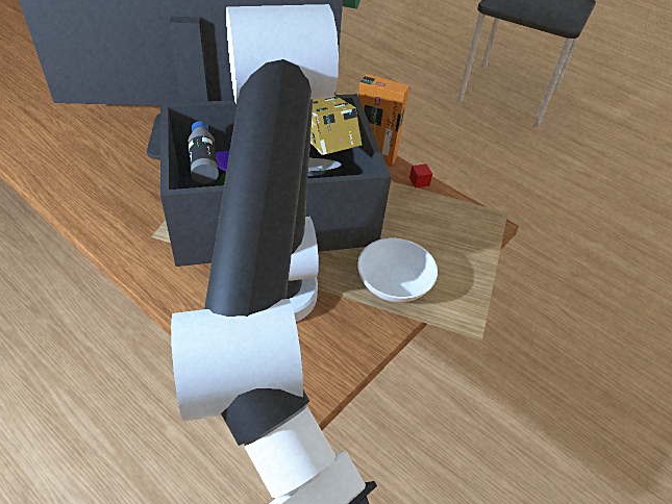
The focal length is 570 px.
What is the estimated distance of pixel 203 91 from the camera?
1167 millimetres

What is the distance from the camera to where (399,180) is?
1230 millimetres

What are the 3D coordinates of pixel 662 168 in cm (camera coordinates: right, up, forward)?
(143.2, 36.9, 249.0)

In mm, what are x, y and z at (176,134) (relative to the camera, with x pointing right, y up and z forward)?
(-311, 229, 1110)

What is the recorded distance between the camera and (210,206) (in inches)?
36.86

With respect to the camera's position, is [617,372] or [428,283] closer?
[428,283]

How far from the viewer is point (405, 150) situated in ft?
8.035

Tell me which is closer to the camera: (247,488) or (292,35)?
(292,35)

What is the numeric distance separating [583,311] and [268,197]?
1649mm

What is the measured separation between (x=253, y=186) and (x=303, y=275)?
35.9 cm

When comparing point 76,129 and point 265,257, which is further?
point 76,129

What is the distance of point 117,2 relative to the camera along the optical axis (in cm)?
105.2

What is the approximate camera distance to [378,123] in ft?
3.918

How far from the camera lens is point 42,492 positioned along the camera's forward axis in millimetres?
1403

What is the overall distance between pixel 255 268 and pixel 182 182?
0.707 meters

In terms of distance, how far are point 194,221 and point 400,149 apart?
5.358 ft

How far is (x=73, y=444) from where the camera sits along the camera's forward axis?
1489 millimetres

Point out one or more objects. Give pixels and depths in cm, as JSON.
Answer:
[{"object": "bottle", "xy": [202, 154], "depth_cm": 98.5}, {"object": "bowl", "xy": [397, 270], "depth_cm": 104.8}, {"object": "monitor", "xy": [157, 11], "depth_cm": 106.9}, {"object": "box", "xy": [384, 111], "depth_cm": 116.9}]
